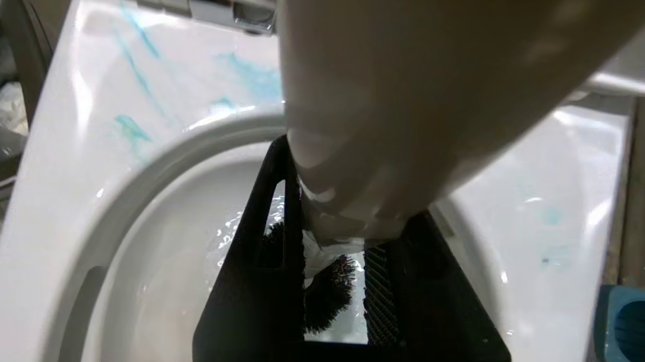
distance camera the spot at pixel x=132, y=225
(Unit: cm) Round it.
32 centimeters
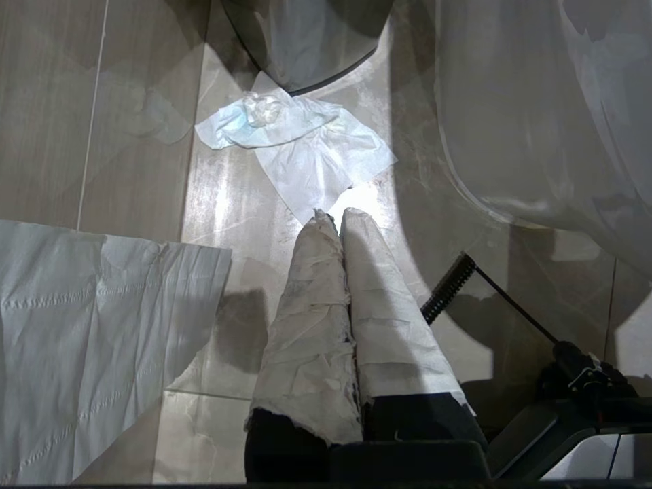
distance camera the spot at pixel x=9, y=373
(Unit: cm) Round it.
13 centimeters
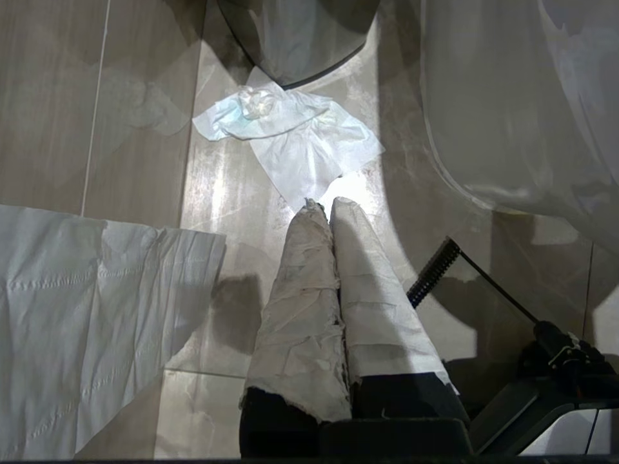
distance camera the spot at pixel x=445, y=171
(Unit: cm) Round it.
65 centimeters
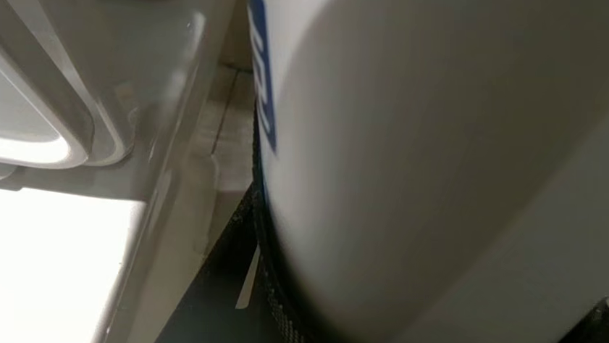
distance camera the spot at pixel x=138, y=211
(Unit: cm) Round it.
20 centimeters
